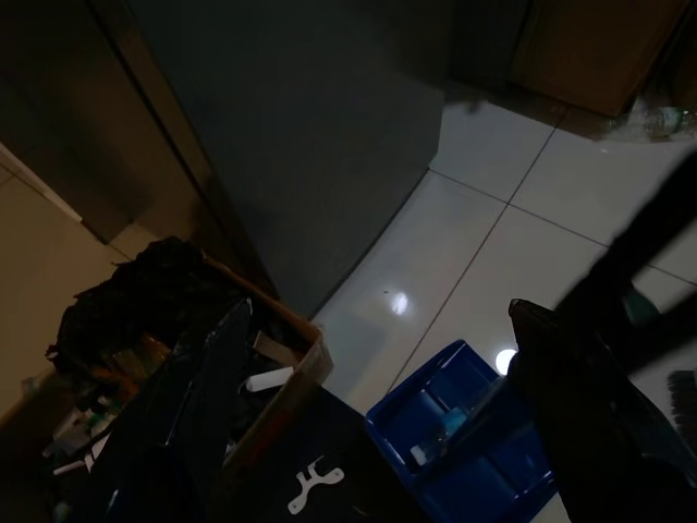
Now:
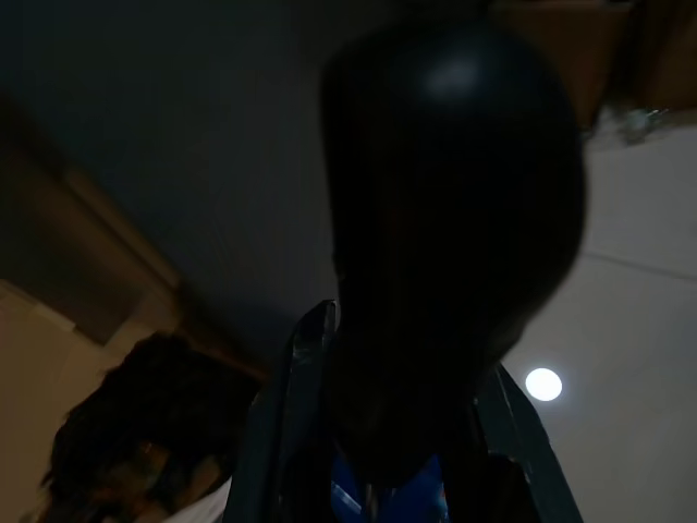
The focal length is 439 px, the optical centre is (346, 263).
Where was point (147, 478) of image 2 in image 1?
[147, 367]
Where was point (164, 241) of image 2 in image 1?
[209, 137]
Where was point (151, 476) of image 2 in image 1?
[151, 365]
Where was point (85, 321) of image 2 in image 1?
[93, 217]
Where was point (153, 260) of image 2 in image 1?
[193, 155]
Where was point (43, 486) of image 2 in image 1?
[47, 357]
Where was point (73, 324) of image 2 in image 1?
[80, 217]
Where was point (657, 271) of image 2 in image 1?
[651, 266]
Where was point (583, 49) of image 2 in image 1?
[633, 33]
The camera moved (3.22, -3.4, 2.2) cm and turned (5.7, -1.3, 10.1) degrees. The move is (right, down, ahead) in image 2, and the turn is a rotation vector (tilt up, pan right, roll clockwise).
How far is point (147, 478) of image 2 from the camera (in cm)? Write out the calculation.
Match in image 1: (147, 367)
Lens distortion: small
With the camera's turn undone = (147, 367) rotated by (-5.7, 1.3, -10.1) degrees = (178, 447)
Disparity in x = 178 − 147 = 31 px
Pixels from centre = 178 − 346 = -168 px
Depth = (focal length × move right − pixels from centre × move ahead) / disparity = (439 × 3.22 − (-168) × 2.2) / 31 = (1413.58 − (-369.6)) / 31 = 1783.18 / 31 = 57.5 cm
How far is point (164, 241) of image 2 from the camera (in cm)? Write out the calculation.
Match in image 1: (209, 137)
Lens distortion: small
With the camera's turn undone = (209, 137) rotated by (-5.7, 1.3, -10.1) degrees = (207, 208)
Disparity in x = 207 − 164 = 43 px
Pixels from centre = 207 − 346 = -139 px
Depth = (focal length × move right − pixels from centre × move ahead) / disparity = (439 × 3.22 − (-139) × 2.2) / 43 = (1413.58 − (-305.8)) / 43 = 1719.38 / 43 = 40.0 cm
